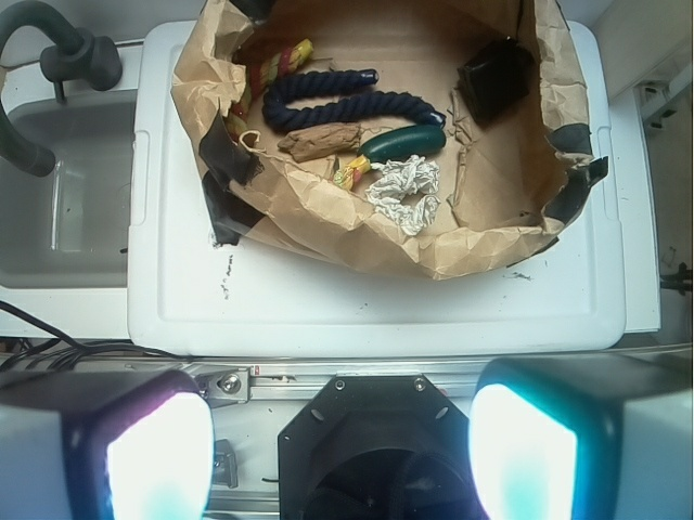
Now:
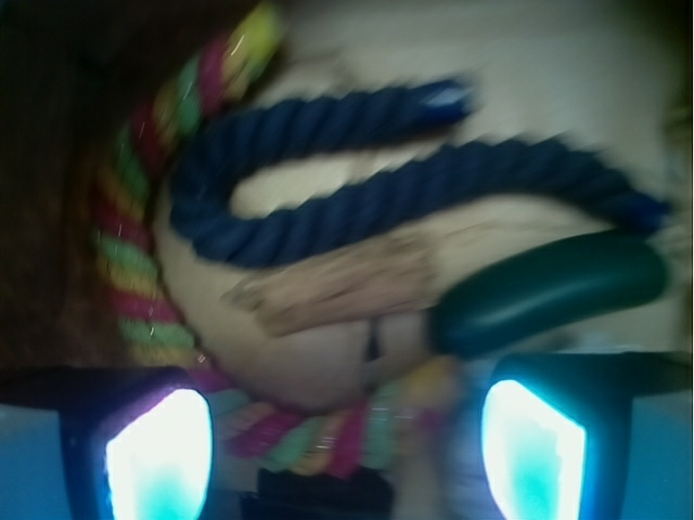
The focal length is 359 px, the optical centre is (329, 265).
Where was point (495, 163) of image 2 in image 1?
[383, 98]
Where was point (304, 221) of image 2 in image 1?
[314, 111]
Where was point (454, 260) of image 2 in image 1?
[369, 133]
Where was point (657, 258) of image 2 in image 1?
[440, 131]
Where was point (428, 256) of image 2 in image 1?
[359, 128]
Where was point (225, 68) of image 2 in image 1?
[291, 57]
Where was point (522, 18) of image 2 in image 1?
[397, 53]
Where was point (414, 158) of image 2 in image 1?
[356, 96]
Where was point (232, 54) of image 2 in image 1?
[294, 53]
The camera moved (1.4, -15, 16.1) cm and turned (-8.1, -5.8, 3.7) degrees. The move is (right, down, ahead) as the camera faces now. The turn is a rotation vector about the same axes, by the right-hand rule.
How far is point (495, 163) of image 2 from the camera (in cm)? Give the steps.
In image 1: (383, 98)
Lens distortion: small
With the camera's turn undone = (383, 98) rotated by (8.1, 5.8, -3.7) degrees = (413, 22)
Shift in y = 22 - 163 = -141 px
Pixels from centre = 22 - 265 = -243 px
Depth = (focal length * move down - pixels from centre * move ahead) / shift = (359 * (-15) - (-243) * 16.1) / (-141) = (-5385 - (-3912.3)) / (-141) = -1472.7 / (-141) = 10.4 cm
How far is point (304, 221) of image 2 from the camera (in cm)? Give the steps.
In image 1: (314, 111)
Lens distortion: small
With the camera's turn undone = (314, 111) rotated by (8.1, 5.8, -3.7) degrees = (338, 47)
Shift in y = 47 - 221 = -174 px
Pixels from centre = 47 - 265 = -218 px
Depth = (focal length * move down - pixels from centre * move ahead) / shift = (359 * (-15) - (-218) * 16.1) / (-174) = (-5385 - (-3509.8)) / (-174) = -1875.2 / (-174) = 10.8 cm
